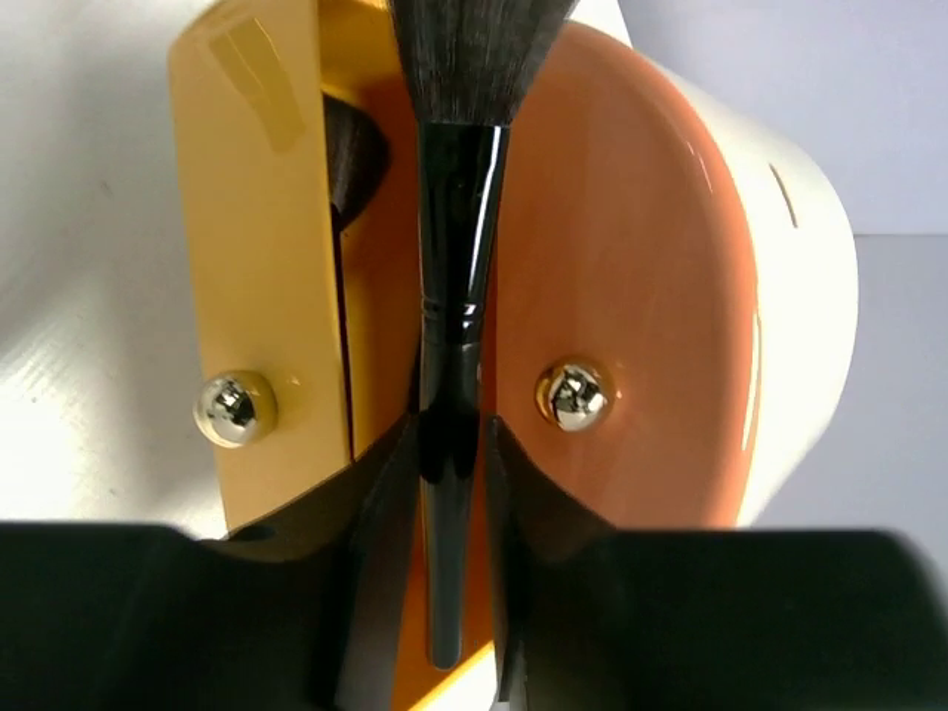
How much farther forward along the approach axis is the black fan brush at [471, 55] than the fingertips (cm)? approximately 1.7 centimeters
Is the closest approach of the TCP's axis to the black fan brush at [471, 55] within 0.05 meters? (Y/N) N
